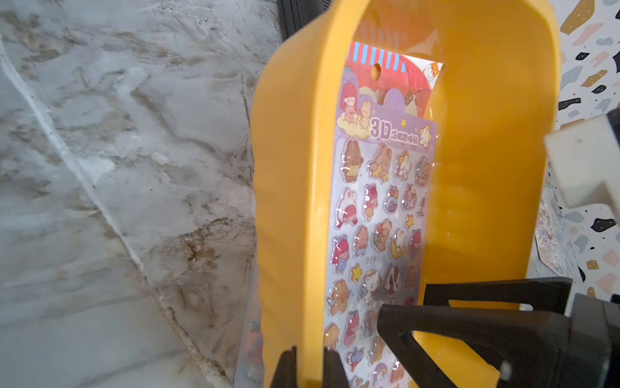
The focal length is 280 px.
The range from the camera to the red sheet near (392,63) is 142 millimetres.
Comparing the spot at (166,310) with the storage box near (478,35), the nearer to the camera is the storage box near (478,35).
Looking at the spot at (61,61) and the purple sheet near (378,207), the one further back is the spot at (61,61).
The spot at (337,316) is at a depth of 134 millimetres.
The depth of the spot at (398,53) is 144 millimetres.
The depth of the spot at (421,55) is 151 millimetres.
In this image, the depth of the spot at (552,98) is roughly 140 millimetres.
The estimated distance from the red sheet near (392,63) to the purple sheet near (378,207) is 68 millimetres.
